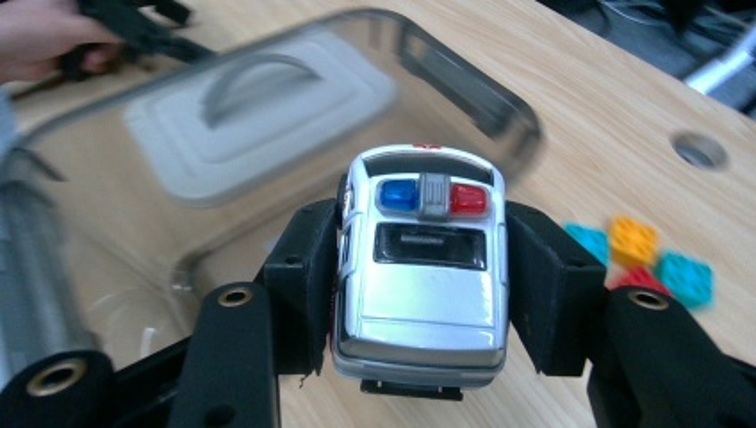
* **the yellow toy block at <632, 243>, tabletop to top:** 0.020 m
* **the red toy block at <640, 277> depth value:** 0.271 m
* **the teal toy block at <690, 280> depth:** 0.272 m
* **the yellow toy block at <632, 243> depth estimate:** 0.288 m
